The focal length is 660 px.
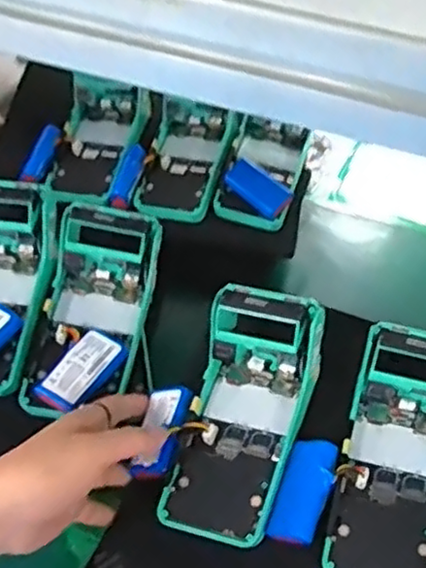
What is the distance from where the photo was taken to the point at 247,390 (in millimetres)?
485

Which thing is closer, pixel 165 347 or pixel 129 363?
pixel 129 363

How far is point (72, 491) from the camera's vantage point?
0.389 meters

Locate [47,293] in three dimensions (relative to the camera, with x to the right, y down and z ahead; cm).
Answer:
(-13.1, 1.0, 55.6)

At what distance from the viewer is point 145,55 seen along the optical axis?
291 millimetres

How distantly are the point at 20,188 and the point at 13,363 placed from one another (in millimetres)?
144

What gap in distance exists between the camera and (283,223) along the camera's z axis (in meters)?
0.704

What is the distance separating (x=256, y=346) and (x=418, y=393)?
0.117m

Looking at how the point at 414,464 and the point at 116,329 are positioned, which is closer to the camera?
the point at 414,464

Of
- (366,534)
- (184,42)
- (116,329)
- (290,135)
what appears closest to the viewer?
(184,42)

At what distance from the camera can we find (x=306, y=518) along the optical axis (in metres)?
0.413

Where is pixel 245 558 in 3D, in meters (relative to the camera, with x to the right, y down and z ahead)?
(0.024, 0.208, 0.485)

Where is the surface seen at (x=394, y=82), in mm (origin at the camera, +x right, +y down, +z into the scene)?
(67, -73, 245)

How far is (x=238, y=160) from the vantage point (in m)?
0.708

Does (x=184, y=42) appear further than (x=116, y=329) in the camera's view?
No

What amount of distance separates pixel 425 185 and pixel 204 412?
546 mm

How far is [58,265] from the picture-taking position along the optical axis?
57.1cm

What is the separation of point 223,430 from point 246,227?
0.288 meters

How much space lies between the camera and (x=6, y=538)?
377mm

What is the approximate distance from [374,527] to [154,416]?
0.575 ft

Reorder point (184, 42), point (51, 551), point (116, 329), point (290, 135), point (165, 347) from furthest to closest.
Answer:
point (290, 135) → point (165, 347) → point (116, 329) → point (51, 551) → point (184, 42)

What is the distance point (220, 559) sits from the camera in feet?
1.593

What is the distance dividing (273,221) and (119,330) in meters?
0.214
